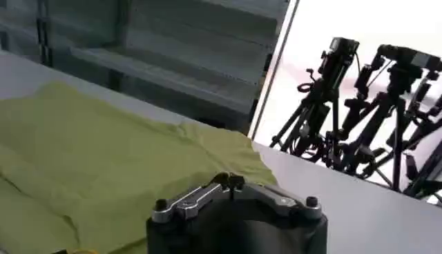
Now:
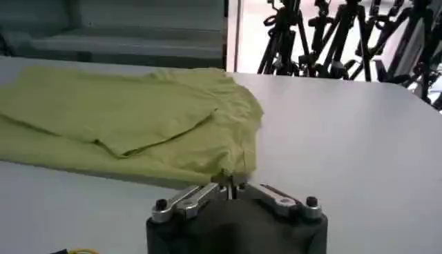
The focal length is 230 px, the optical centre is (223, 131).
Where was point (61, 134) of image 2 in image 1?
[41, 188]
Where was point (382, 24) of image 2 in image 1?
[420, 121]
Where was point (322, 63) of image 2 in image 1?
[349, 143]
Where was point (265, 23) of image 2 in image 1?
[299, 89]
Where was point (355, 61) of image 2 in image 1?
[384, 150]
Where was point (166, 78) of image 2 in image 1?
[186, 134]
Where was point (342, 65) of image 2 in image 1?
[371, 151]
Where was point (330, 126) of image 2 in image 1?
out of view
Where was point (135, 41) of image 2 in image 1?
[168, 73]
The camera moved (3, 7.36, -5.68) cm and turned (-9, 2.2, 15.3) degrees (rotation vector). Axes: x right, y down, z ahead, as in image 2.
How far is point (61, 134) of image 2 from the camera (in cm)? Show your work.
Match in image 1: (41, 188)
Lens distortion: small
With the camera's turn undone = (41, 188) rotated by (9, -2.2, -15.3) degrees = (51, 198)
Shift in y = 198 − 134 = 64 px
Pixels from centre = 198 − 131 = 67 px
Depth = (focal length × move down − pixels from centre × move ahead) / shift = (230 × 7.36 − 67 × (-5.68)) / 64 = (1692.8 − (-380.56)) / 64 = 2073.36 / 64 = 32.4 cm
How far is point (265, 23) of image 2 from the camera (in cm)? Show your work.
Match in image 1: (299, 89)
Lens distortion: small
With the camera's turn undone = (299, 89) rotated by (9, -2.2, -15.3) degrees = (274, 33)
Shift in y = 33 − 23 = 10 px
Pixels from centre = 33 − 131 = -98 px
Depth = (focal length × move down − pixels from centre × move ahead) / shift = (230 × 7.36 − (-98) × (-5.68)) / 10 = (1692.8 − 556.64) / 10 = 1136.16 / 10 = 113.6 cm
